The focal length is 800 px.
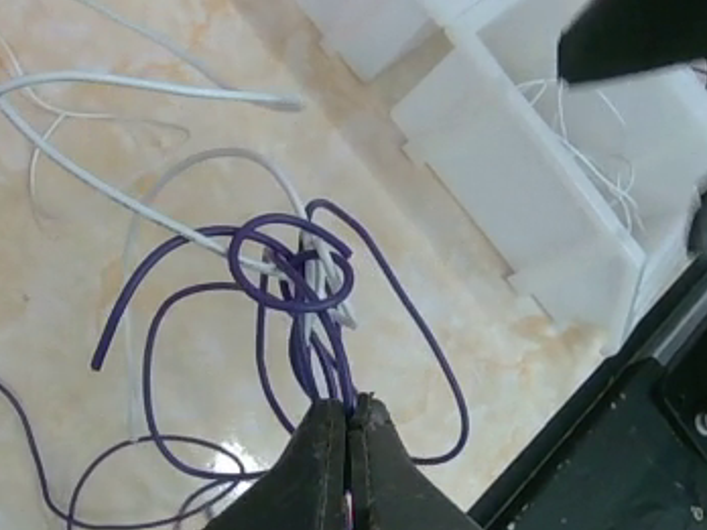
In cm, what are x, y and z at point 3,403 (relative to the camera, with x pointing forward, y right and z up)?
(29.2, -13.1, -5.2)

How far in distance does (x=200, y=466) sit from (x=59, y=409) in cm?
6.0

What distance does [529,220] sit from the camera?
40.2cm

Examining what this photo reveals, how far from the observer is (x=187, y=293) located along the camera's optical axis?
13.44 inches

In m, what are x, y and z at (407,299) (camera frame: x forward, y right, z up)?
(0.394, 0.027, -0.017)

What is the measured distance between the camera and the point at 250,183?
37.6 cm

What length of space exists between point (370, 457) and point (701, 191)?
0.258 ft

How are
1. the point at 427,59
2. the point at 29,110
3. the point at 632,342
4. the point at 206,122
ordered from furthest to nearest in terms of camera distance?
the point at 632,342
the point at 427,59
the point at 206,122
the point at 29,110

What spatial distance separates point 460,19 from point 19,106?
0.195 metres

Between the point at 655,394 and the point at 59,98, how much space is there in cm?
34.9

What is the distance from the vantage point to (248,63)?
0.398 m

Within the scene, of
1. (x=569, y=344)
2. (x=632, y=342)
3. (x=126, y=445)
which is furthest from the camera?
(x=632, y=342)

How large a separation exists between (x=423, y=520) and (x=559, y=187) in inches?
12.10

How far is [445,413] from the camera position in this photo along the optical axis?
385mm

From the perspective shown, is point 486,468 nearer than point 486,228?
Yes

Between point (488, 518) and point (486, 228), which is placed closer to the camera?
point (488, 518)

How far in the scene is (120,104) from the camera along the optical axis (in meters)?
0.357

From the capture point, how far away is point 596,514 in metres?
0.404

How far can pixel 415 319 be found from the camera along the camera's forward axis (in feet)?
1.292

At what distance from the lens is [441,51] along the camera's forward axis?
15.50 inches

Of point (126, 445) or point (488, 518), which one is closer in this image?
point (126, 445)

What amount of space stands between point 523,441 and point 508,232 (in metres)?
0.109

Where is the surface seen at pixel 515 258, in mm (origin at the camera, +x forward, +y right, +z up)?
(429, 87, 3)
